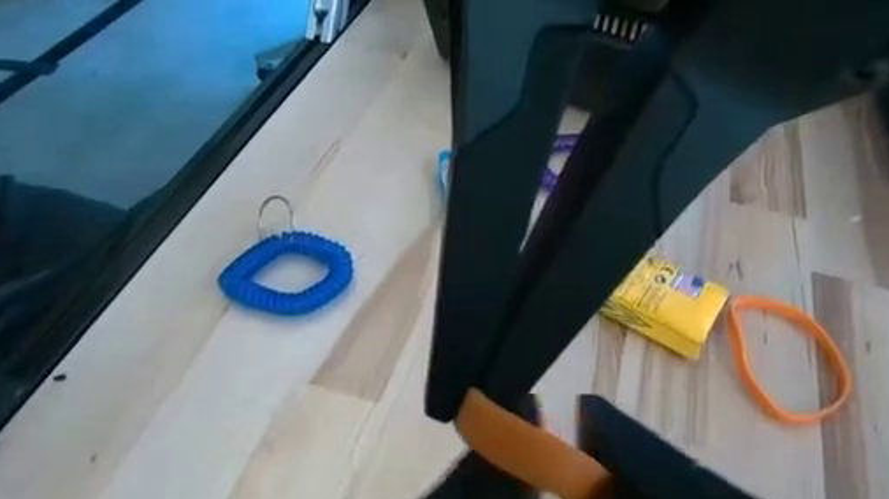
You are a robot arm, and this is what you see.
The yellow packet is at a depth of 10.1 in.
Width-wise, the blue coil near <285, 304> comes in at 2.3 in.
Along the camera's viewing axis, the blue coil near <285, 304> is 9.8 in out.
